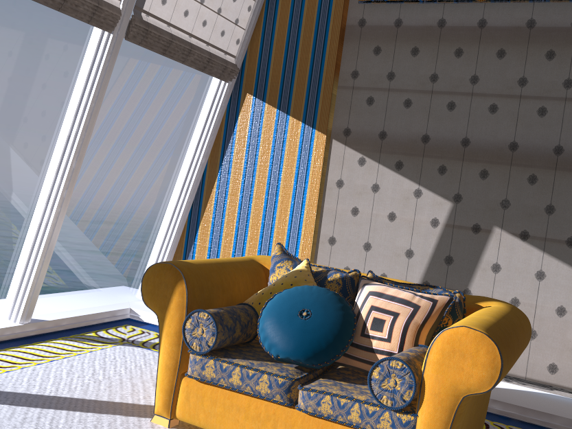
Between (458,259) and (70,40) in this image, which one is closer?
(458,259)

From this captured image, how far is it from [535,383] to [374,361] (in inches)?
82.7

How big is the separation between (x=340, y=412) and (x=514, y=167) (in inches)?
101

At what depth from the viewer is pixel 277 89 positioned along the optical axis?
5245mm

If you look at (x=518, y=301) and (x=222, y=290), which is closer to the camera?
(x=222, y=290)

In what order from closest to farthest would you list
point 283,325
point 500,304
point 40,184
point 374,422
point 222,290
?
point 374,422
point 283,325
point 500,304
point 222,290
point 40,184

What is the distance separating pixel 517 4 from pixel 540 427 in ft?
9.74

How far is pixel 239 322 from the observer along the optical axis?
10.2 ft

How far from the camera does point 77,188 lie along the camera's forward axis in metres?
27.7

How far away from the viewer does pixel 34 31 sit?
25.7 m

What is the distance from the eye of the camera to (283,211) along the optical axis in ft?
17.0

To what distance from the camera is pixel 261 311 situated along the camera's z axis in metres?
3.02

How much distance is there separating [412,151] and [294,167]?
1012mm

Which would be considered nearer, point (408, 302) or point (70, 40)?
point (408, 302)

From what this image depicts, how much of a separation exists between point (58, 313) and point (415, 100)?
3.25 meters

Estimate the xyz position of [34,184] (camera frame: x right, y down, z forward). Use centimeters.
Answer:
(-1068, -129, 2651)

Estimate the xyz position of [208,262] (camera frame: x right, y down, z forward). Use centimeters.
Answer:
(-42, 26, 337)

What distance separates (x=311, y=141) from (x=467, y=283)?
1.72 metres

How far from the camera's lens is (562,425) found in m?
3.77

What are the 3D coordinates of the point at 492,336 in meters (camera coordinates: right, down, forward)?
(0.81, 0.48, 2.37)

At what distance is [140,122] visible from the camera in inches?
1148

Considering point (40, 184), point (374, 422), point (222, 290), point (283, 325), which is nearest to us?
point (374, 422)

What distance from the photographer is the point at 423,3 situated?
4721 mm
